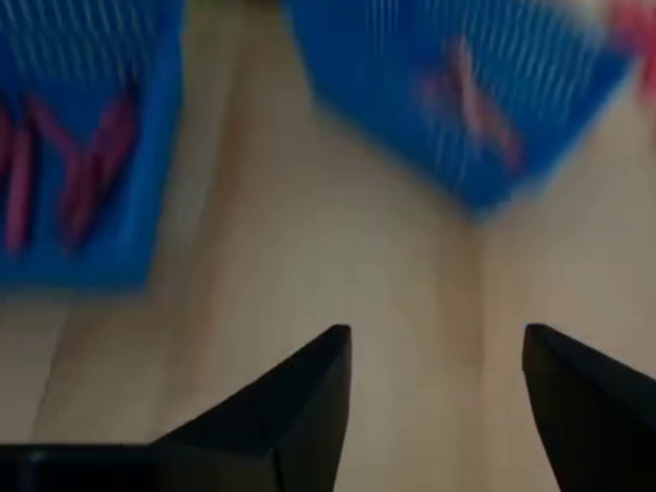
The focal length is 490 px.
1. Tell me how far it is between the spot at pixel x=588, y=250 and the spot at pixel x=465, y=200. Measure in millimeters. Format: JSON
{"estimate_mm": 75}
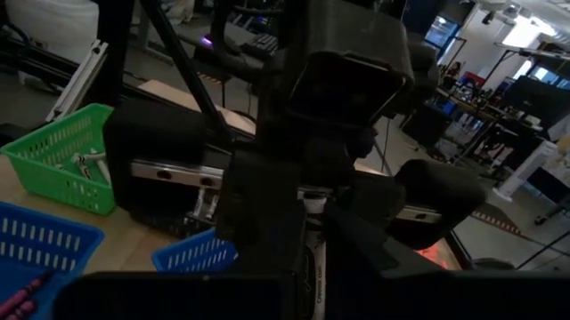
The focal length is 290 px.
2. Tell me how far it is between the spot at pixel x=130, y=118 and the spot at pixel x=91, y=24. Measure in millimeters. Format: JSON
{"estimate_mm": 2061}
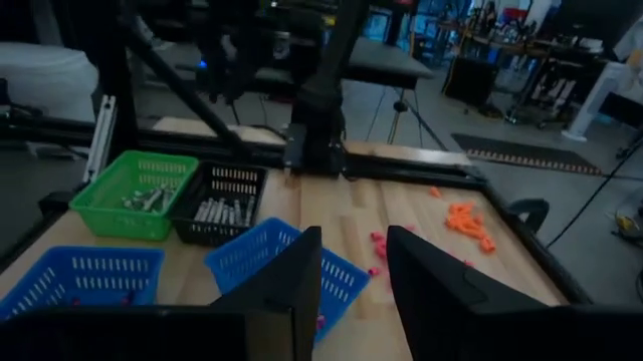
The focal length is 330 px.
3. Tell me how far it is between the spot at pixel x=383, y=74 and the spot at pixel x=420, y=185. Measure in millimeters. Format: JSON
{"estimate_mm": 461}
